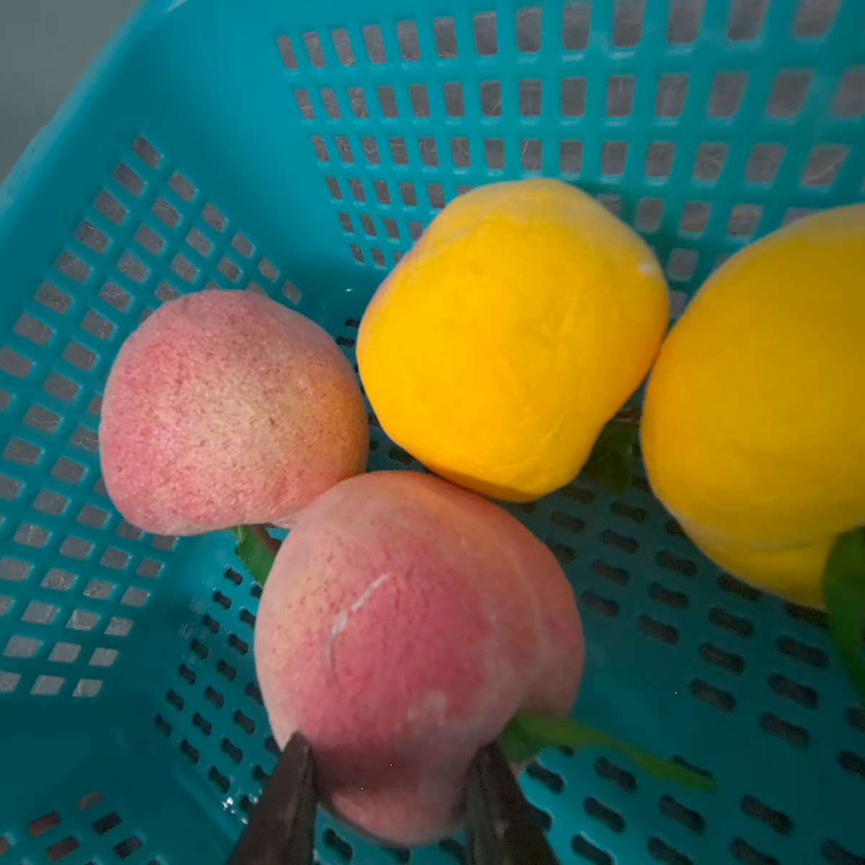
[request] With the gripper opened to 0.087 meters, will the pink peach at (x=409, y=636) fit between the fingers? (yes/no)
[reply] yes
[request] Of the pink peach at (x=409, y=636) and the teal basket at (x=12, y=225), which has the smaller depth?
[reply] Closer: the pink peach
